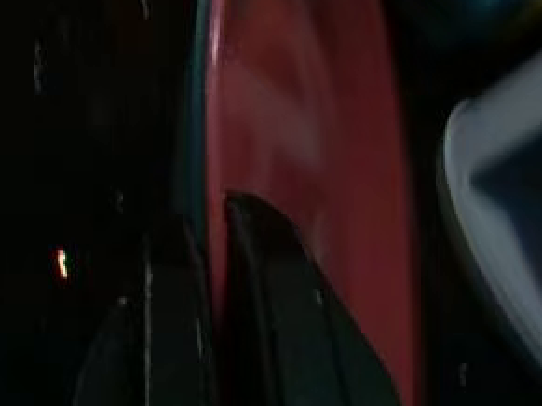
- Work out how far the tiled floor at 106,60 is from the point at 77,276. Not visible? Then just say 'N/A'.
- N/A
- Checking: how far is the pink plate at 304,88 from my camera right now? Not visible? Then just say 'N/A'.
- 21 centimetres
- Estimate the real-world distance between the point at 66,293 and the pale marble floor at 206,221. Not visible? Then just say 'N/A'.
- N/A
